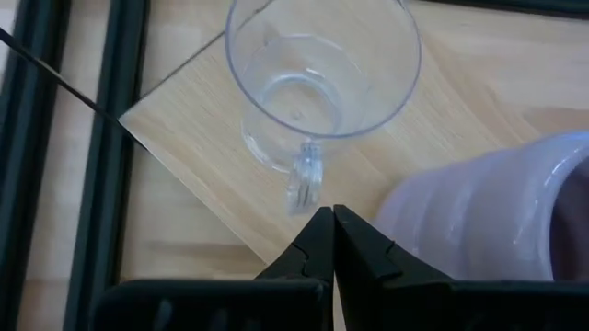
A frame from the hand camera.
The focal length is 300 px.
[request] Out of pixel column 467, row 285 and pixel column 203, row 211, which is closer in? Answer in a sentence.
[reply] Pretty sure it's pixel column 467, row 285.
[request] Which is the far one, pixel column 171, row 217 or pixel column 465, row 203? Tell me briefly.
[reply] Looks like pixel column 171, row 217.
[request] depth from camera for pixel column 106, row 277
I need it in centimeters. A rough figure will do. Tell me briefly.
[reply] Approximately 18 cm.
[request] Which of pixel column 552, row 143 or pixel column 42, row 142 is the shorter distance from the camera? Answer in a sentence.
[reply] That would be pixel column 552, row 143.
